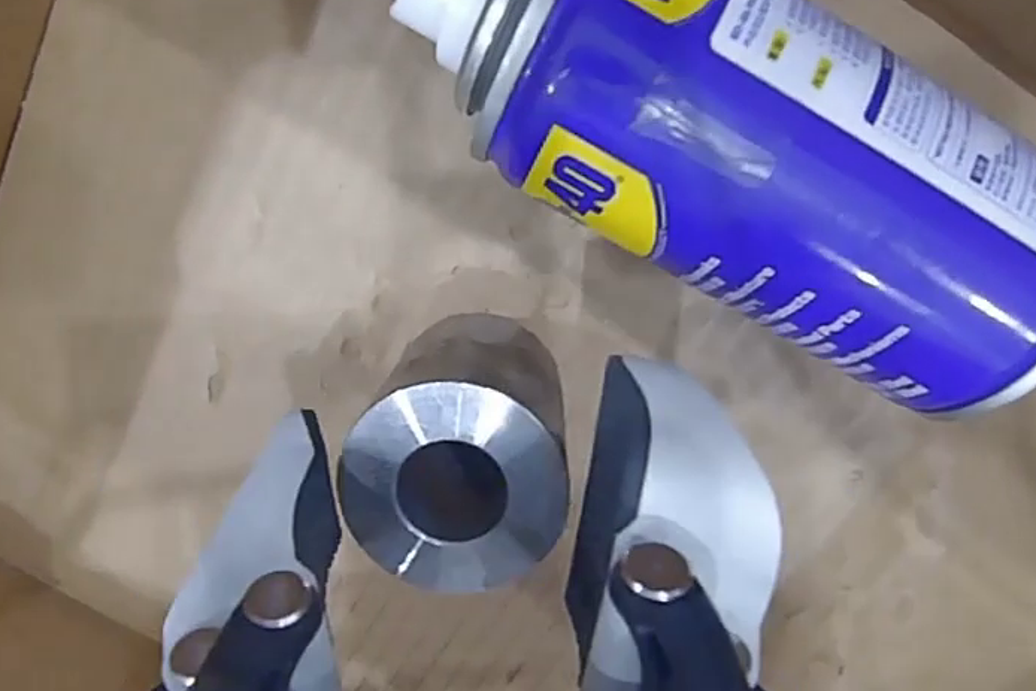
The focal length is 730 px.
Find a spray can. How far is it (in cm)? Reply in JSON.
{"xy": [794, 175], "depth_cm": 10.8}
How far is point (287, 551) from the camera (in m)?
0.094
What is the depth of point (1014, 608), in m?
0.170
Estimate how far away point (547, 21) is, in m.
0.106
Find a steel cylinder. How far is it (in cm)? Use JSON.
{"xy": [447, 485], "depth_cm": 10.7}
